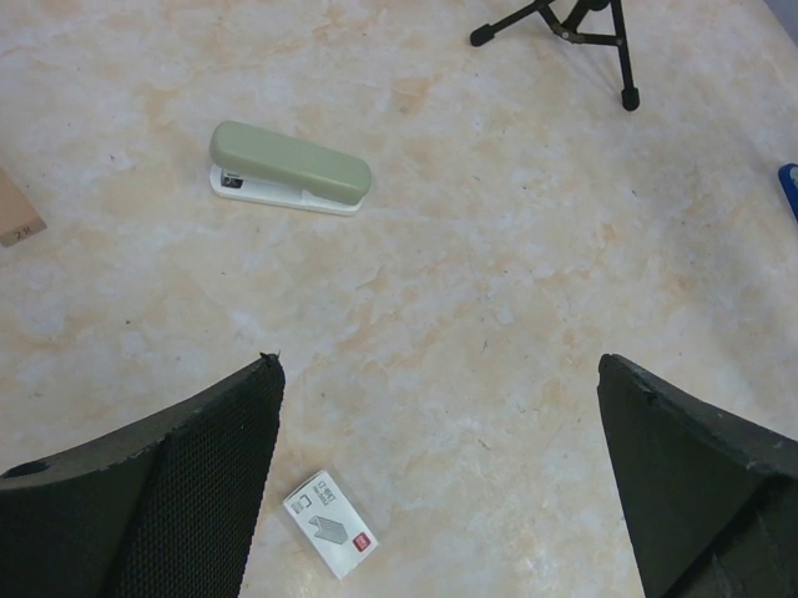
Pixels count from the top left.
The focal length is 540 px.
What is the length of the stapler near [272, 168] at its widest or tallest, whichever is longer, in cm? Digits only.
10.1

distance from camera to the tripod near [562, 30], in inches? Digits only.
20.3

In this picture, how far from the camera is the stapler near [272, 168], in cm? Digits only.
34.7

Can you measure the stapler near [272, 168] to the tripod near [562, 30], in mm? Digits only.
332

